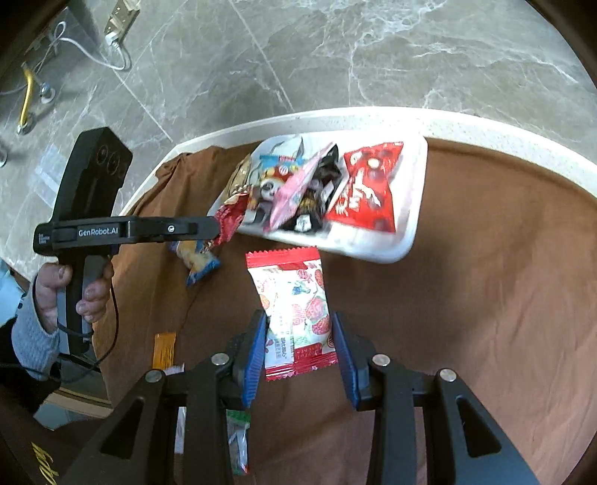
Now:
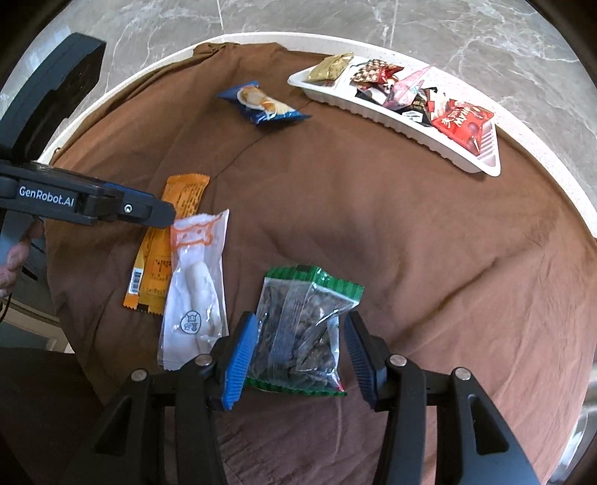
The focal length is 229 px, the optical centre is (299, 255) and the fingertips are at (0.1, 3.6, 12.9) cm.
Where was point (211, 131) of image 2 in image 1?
[170, 287]
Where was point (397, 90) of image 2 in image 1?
[275, 207]
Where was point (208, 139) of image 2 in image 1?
[170, 296]
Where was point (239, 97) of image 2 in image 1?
[177, 252]
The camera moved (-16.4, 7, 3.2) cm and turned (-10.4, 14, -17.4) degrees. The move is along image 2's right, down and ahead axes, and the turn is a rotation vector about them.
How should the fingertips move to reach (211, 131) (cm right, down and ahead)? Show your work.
In image 1: (170, 287)
Lens distortion: too large to triangulate
Depth ≈ 22.3 cm
Right of the camera ≈ -10.3 cm
Down from the camera ≈ -14.4 cm
From the fingertips = (right, down, depth) − fingertips = (-10.3, -14.4, 22.3) − (0.1, 3.6, 12.9) = (-10.4, -18.0, 9.4) cm
Between the fingers? no
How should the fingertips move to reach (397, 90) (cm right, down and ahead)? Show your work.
In image 1: (275, 207)
Lens distortion: too large to triangulate
Depth ≈ 18.5 cm
Right of the camera ≈ 10.7 cm
Down from the camera ≈ -18.1 cm
From the fingertips = (right, down, depth) − fingertips = (10.7, -18.1, 18.5) − (0.1, 3.6, 12.9) = (10.6, -21.7, 5.6) cm
Between the fingers? no
